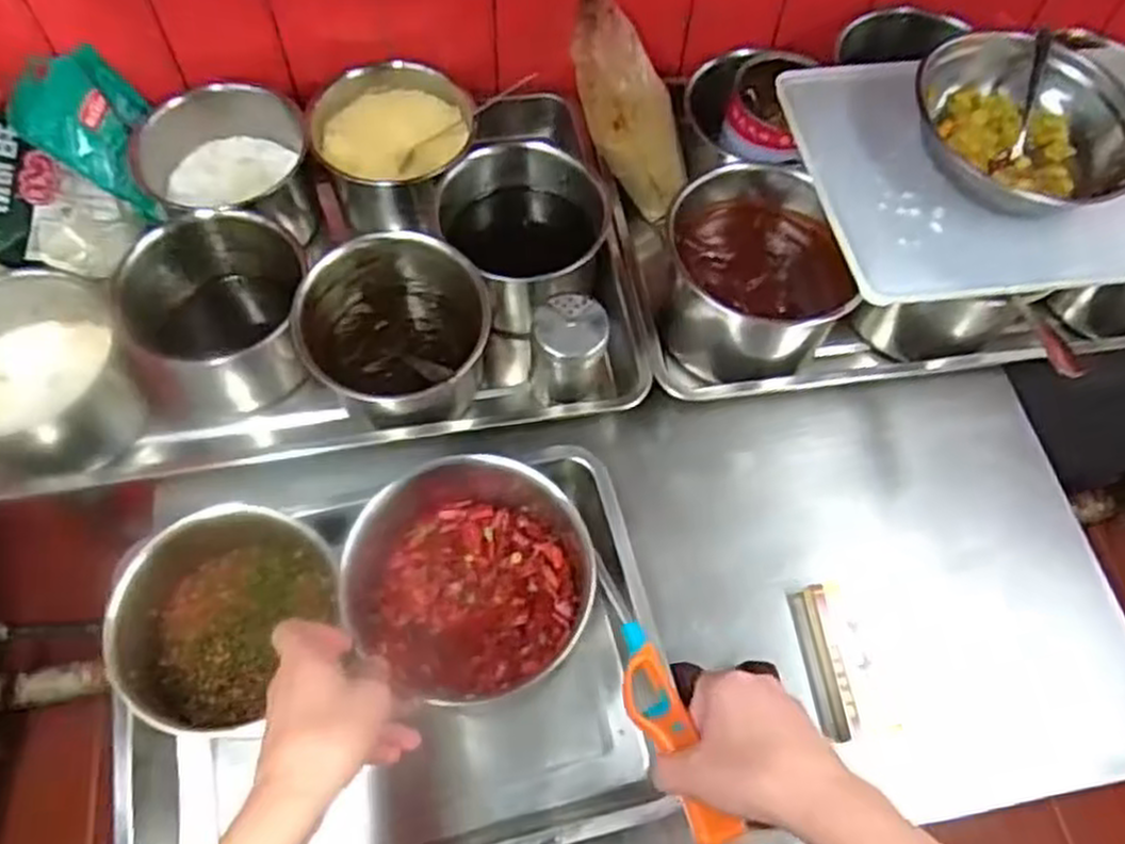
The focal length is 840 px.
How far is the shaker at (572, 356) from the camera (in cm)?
73.2
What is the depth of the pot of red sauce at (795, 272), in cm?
77.3
